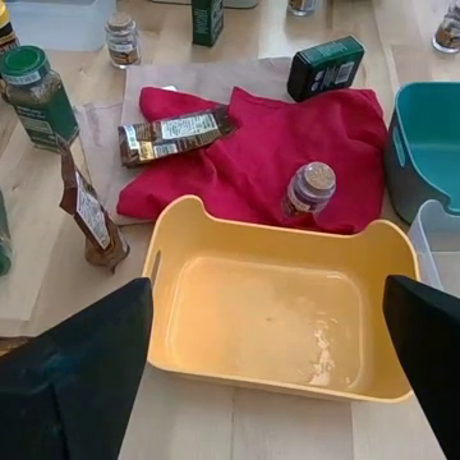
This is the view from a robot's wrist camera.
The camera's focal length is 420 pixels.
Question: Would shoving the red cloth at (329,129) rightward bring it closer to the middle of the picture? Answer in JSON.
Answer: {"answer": "no"}

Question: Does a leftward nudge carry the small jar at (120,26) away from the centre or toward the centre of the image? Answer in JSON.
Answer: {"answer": "away from the centre"}

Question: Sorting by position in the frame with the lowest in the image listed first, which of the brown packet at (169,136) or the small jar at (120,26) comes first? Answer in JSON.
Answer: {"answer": "the brown packet"}

